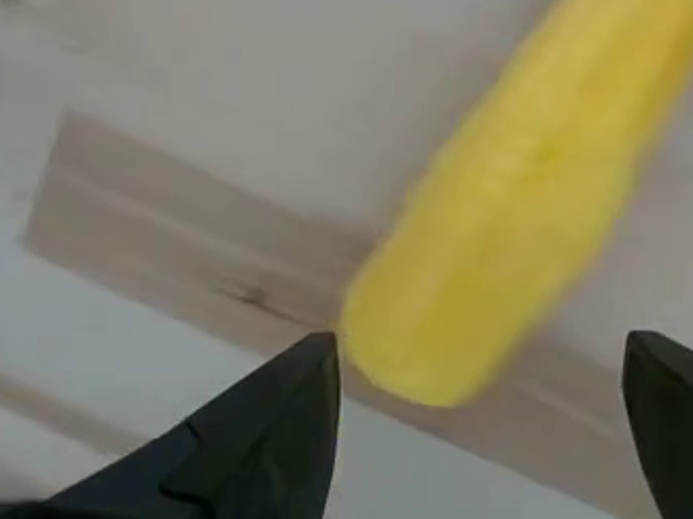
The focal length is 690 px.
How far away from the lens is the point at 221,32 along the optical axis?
0.537 feet

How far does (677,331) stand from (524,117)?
7.7 cm

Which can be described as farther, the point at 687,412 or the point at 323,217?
the point at 323,217

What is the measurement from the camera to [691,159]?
15.7 centimetres

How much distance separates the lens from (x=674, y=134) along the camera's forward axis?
0.156 m

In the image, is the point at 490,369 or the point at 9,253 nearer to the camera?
the point at 490,369

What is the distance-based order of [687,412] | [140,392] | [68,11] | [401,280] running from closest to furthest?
[687,412]
[401,280]
[68,11]
[140,392]

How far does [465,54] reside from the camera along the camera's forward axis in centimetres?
15.8

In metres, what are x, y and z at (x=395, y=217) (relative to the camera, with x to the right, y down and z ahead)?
(0.012, -0.010, 0.169)

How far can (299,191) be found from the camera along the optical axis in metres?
0.170

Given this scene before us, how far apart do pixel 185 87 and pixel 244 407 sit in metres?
0.109

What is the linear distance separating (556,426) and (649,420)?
0.291ft

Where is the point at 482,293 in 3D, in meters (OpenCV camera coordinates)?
(0.027, 0.007, 0.135)

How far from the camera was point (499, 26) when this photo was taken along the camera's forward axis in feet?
0.509

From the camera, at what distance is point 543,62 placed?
13.0cm

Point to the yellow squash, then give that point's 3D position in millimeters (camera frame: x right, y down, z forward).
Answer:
(549,140), at (40, -23, 130)

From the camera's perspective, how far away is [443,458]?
0.601ft

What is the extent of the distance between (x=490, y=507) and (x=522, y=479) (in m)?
0.012
